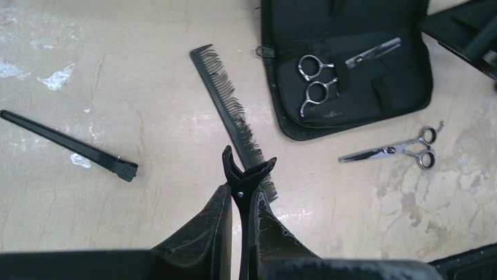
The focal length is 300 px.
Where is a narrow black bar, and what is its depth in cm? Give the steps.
Position in the image: (124, 168)
Endpoints: (9, 111), (135, 174)
Size in pixels = √((135 - 9)² + (174 - 111)²) = 141 px
True size ≈ 11.3 cm
Depth = focal length · true size / size in pixels = 300 · 11.3 / 141 = 24.0 cm
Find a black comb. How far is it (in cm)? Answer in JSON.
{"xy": [206, 60], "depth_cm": 28.8}
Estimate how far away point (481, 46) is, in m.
0.266
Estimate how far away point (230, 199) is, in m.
0.125
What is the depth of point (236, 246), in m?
0.112
